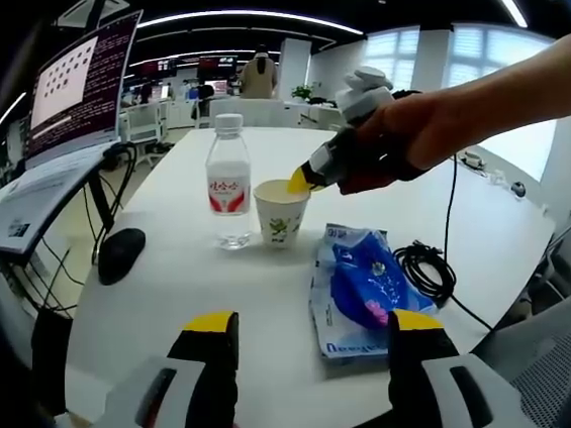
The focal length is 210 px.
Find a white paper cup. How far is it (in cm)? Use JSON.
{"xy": [281, 209], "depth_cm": 25.8}
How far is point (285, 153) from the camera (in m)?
0.661
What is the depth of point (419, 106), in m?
0.152
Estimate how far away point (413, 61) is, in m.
2.442
